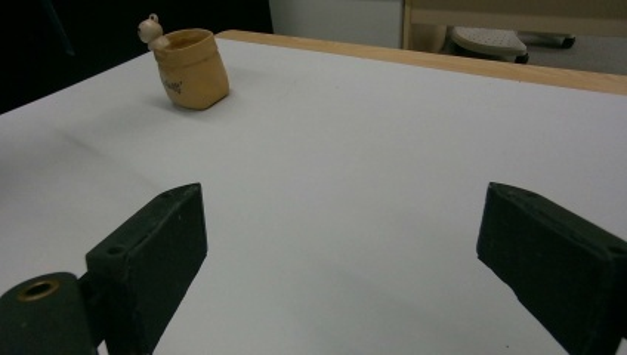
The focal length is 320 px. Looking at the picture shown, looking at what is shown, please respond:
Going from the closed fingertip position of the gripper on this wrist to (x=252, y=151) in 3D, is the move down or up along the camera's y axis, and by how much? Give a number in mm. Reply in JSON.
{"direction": "up", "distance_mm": 35}

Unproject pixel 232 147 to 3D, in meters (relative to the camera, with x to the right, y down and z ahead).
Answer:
(-0.081, -0.032, 0.328)

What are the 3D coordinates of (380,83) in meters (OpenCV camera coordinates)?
(0.084, -0.117, 0.394)

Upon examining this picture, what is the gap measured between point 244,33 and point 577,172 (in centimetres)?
64.0

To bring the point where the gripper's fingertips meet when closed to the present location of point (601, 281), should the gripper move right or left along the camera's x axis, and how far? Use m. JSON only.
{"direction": "right", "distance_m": 0.046}

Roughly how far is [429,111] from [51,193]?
384mm

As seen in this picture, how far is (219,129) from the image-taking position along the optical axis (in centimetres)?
35.8

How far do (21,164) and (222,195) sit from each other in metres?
0.257

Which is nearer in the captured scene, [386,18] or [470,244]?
[470,244]

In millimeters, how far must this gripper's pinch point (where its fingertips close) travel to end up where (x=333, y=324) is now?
102

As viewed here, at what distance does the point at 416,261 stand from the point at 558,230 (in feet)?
0.466

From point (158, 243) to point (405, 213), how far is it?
0.196m

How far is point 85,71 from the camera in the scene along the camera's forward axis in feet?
2.972

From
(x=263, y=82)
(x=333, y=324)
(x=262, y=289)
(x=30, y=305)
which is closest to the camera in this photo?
(x=30, y=305)

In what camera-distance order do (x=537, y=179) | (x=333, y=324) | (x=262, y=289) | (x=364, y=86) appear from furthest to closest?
(x=364, y=86), (x=537, y=179), (x=262, y=289), (x=333, y=324)

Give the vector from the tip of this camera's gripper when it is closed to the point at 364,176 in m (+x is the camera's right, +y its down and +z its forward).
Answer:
(0.035, -0.010, 0.159)

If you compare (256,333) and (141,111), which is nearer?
(256,333)

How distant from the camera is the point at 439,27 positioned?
5.670 feet

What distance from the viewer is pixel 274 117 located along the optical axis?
36.2 cm

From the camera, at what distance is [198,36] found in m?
0.397

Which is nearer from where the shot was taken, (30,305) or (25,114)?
(30,305)

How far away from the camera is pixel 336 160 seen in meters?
0.292

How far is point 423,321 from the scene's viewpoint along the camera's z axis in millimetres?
177

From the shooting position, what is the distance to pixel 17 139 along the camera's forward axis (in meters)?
0.396

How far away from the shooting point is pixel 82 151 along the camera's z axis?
35.7 centimetres

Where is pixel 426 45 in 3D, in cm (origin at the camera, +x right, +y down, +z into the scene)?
(59.2, -68.9, 165.0)

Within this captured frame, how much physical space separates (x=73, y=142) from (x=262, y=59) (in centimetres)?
27.9
